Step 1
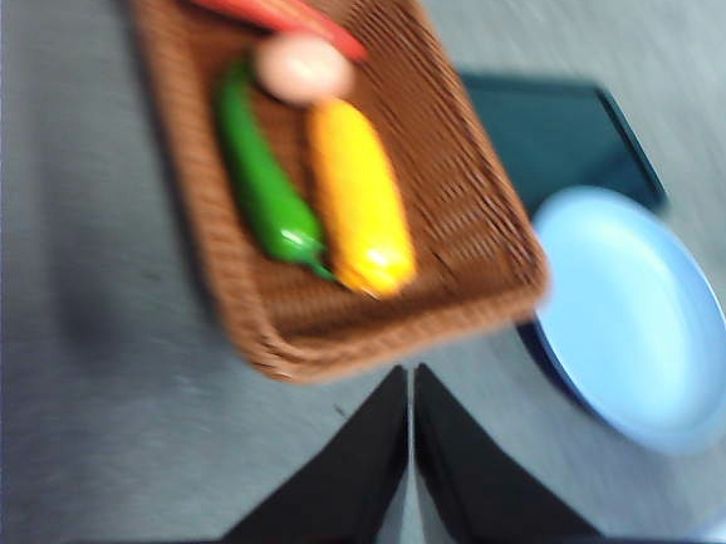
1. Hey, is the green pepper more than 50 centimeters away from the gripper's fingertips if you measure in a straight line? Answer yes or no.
No
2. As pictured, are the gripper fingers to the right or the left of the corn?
Right
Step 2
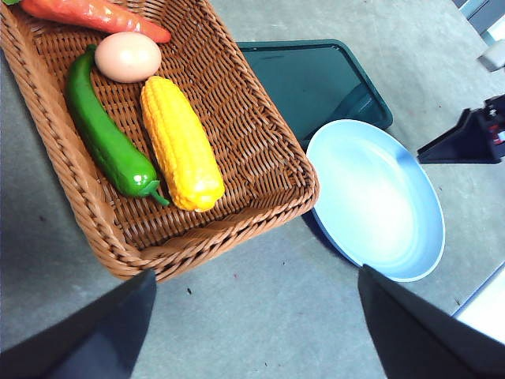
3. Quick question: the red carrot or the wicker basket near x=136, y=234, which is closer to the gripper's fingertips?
The wicker basket
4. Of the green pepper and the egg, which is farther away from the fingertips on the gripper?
The egg
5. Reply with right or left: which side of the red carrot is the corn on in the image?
Right
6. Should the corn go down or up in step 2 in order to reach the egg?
Up
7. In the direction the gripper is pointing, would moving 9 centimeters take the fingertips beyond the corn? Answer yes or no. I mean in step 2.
No
